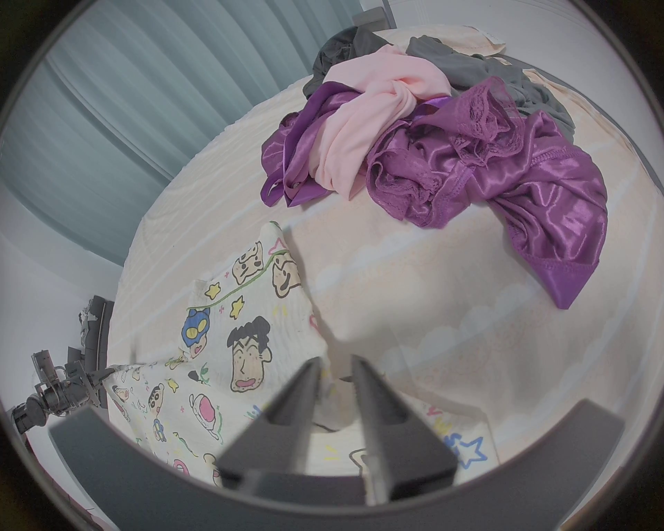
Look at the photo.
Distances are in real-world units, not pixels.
Q: distance between pixel (x=243, y=326) and pixel (x=211, y=164)? 0.574 meters
Q: distance between pixel (x=181, y=241) and pixel (x=407, y=349)? 0.423 meters
Q: distance between pixel (x=348, y=265) and pixel (x=230, y=157)? 0.464 meters
Which lies at the greater depth: pixel (x=230, y=157) or pixel (x=348, y=265)? Pixel (x=230, y=157)
